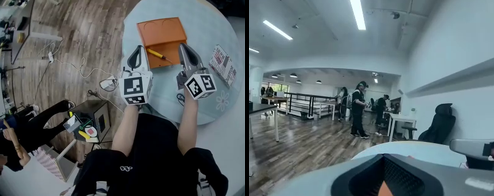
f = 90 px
**Question:** What's the distance from my viewpoint to the spot at column 319, row 129 (m)? Just the number.
**Answer:** 2.51

**Question:** Find the depth of the spot at column 387, row 83. Use m. Just the number.
**Answer:** 5.24

**Question:** What's the distance from my viewpoint to the spot at column 352, row 153 (m)? Just the number.
**Answer:** 1.56

**Question:** Say the depth of the spot at column 406, row 37. Use m. Just the number.
**Answer:** 2.43

**Question:** the depth at the spot at column 319, row 37 (m)? Just the number.
**Answer:** 3.26

**Question:** How far back from the lens is the spot at column 354, row 128 (m)? Just the number.
**Answer:** 2.44

**Question:** Let me know the depth of the spot at column 361, row 89. Use m. Just the number.
**Answer:** 2.51

**Question:** Please give distance of the spot at column 319, row 37 from the spot at column 361, row 89. Use m. Just the number.
**Answer:** 3.01

